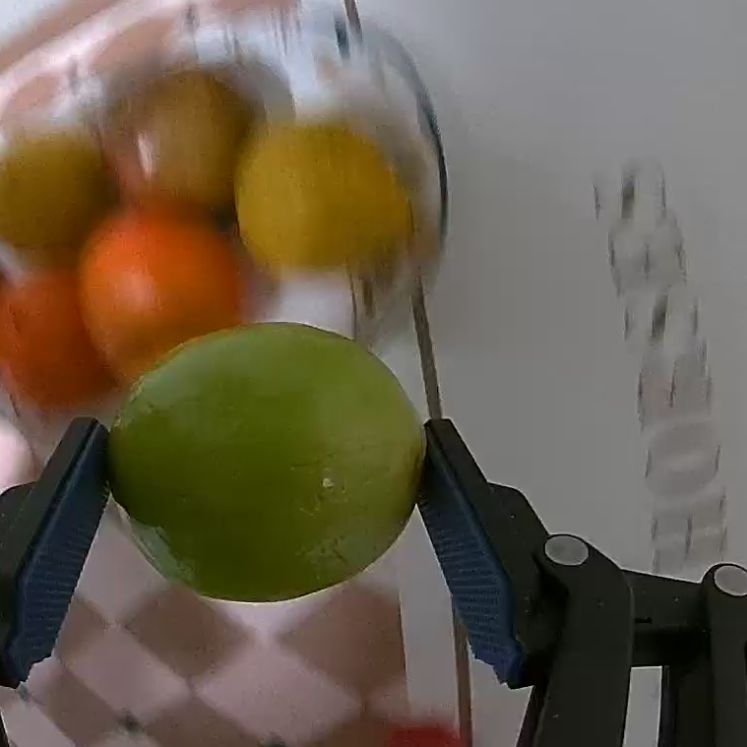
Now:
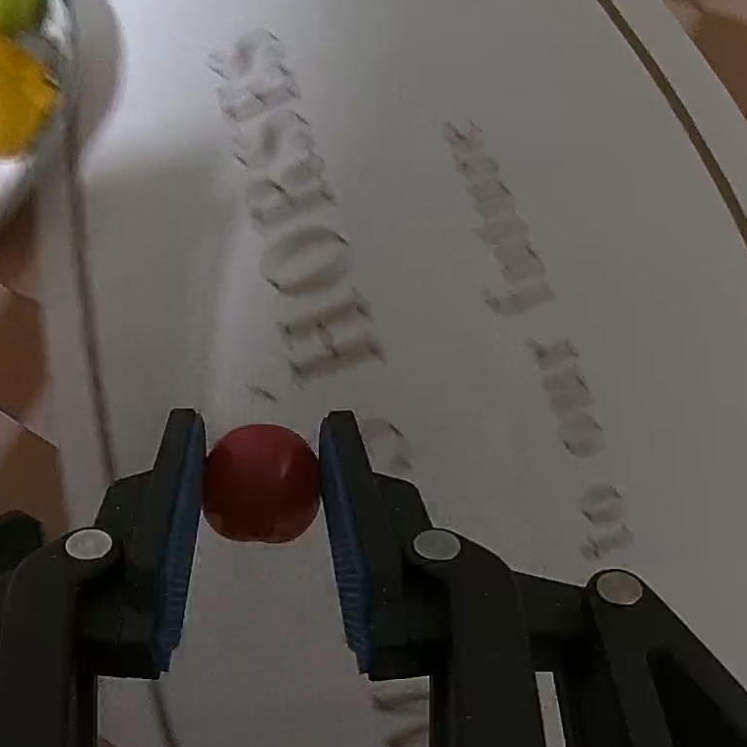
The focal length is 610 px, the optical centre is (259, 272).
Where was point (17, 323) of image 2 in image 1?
hidden
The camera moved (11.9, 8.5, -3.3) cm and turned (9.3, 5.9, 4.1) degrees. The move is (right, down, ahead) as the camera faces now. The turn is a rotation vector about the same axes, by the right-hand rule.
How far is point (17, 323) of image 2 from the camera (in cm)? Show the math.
Same point in image 1: hidden, so can't triangulate
Estimated depth ≈ 24.5 cm
